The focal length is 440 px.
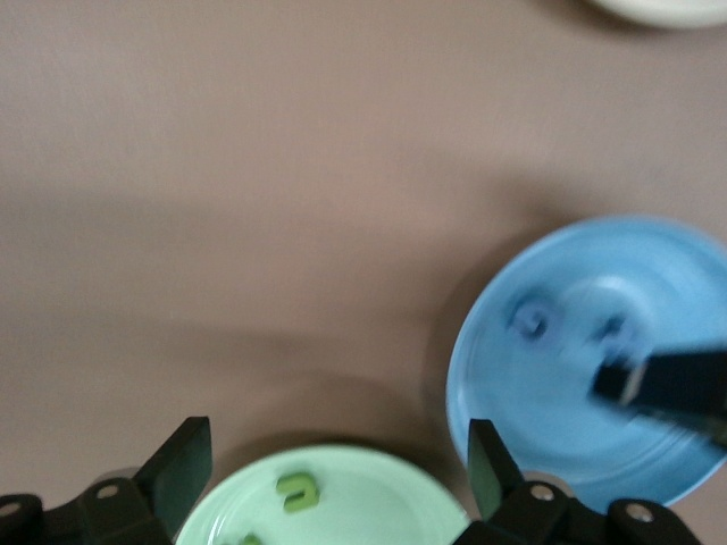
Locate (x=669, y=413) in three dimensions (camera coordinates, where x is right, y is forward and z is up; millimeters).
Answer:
(132, 190, -60)

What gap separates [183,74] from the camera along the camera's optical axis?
24.0cm

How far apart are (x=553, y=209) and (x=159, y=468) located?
0.24m

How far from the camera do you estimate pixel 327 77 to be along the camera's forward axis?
0.802 ft

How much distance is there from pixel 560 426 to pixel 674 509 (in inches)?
4.55

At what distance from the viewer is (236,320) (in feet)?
0.88

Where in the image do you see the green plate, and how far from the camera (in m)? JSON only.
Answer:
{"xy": [375, 500], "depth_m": 0.293}

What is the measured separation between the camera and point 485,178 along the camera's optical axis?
260 mm

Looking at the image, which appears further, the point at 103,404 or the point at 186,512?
the point at 103,404

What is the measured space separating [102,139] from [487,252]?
0.23 meters

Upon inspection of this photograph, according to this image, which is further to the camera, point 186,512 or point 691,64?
point 691,64

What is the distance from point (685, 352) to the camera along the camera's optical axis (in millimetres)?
196

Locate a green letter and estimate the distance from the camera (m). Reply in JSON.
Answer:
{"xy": [298, 493], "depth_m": 0.288}

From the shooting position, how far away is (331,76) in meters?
0.24

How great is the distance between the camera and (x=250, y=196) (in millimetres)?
254

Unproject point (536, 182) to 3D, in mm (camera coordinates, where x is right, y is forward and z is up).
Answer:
(101, 262, 57)

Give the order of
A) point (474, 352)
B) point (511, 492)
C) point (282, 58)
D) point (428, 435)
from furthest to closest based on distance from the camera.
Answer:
point (428, 435)
point (474, 352)
point (282, 58)
point (511, 492)

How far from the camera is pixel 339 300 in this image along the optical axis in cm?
26.9

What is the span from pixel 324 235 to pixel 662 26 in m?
0.23
